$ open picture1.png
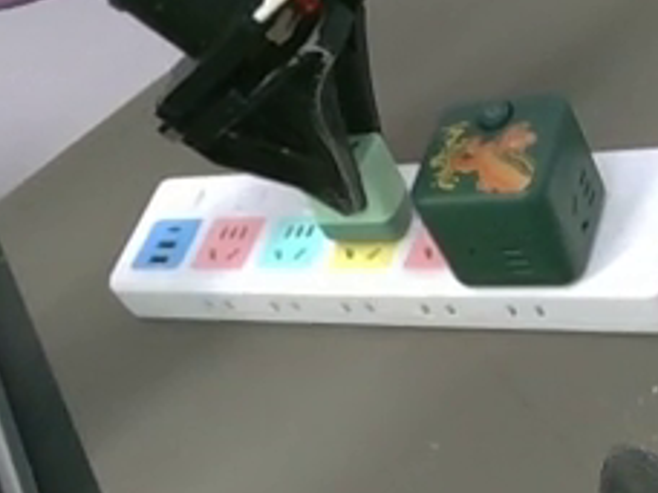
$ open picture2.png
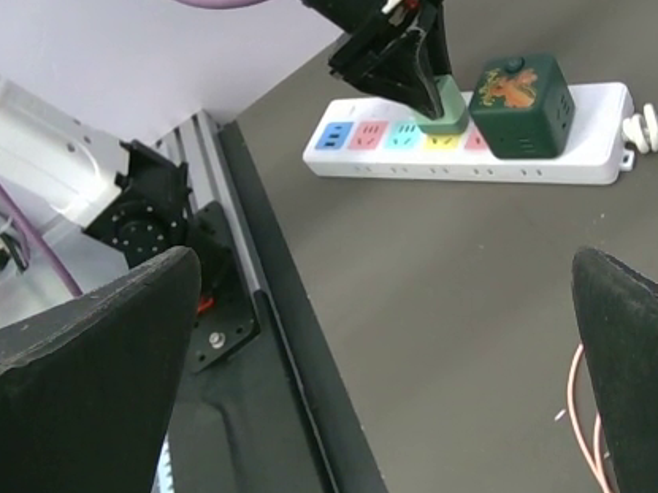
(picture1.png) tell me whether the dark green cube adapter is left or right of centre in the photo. right
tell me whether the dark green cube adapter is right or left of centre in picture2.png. right
